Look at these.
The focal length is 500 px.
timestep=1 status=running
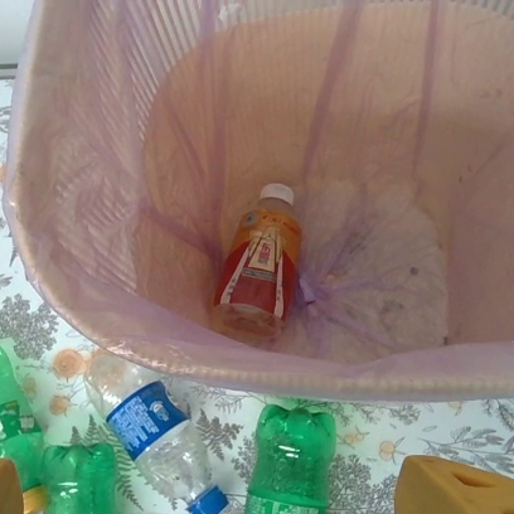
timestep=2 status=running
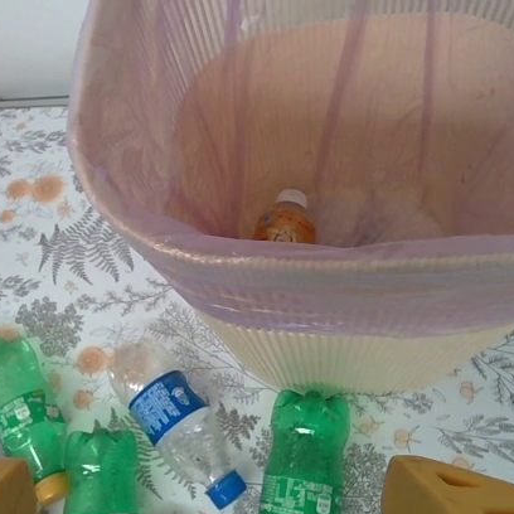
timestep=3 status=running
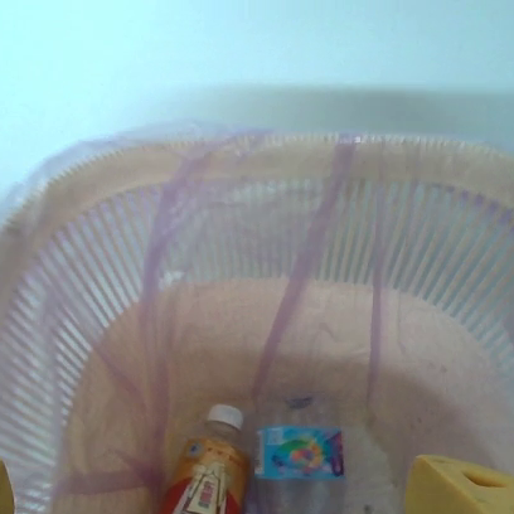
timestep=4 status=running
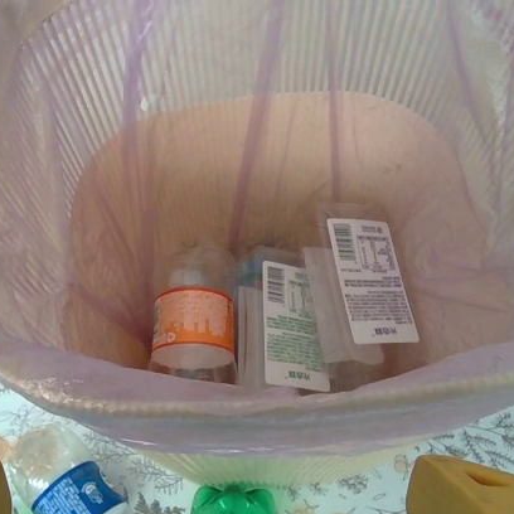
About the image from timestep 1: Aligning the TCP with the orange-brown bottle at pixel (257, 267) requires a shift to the right.
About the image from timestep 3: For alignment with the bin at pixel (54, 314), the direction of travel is left.
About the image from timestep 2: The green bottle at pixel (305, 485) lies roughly 29.5 cm from the fingertips.
